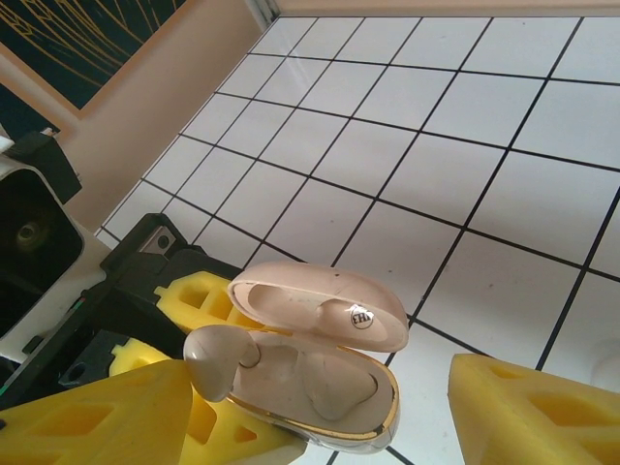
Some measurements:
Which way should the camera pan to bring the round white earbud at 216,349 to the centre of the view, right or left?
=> left
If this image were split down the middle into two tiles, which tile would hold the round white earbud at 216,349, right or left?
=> left
